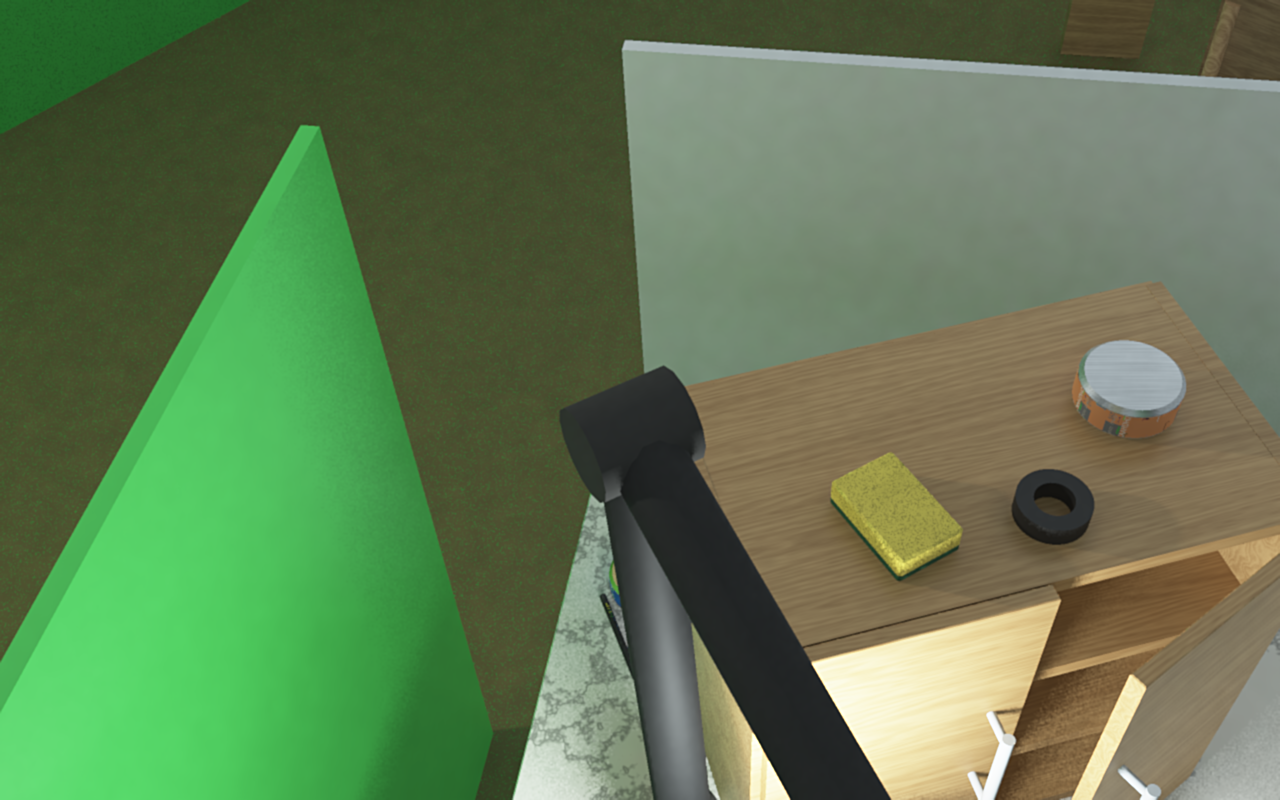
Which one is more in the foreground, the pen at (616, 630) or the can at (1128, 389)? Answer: the can
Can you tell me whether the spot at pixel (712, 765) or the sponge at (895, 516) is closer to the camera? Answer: the sponge at (895, 516)
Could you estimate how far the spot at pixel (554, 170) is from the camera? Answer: 11.0 feet
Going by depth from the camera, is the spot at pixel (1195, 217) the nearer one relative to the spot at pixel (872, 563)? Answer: no
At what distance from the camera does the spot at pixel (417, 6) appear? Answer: 12.8 feet
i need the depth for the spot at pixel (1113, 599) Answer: 3.7 feet
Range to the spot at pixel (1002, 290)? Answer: 5.8 feet
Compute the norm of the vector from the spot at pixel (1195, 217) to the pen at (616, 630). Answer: 2.9 feet
